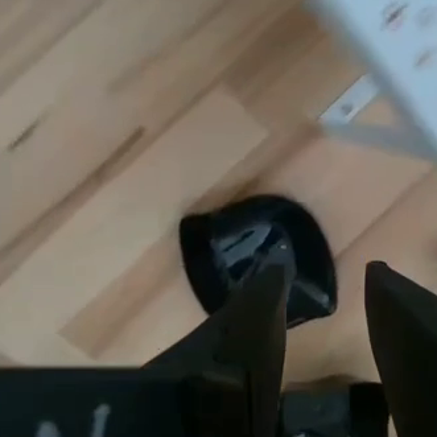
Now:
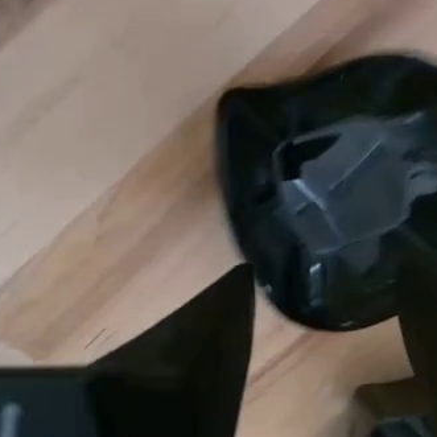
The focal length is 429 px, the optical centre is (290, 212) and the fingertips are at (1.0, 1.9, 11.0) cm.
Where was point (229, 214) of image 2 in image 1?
[189, 281]
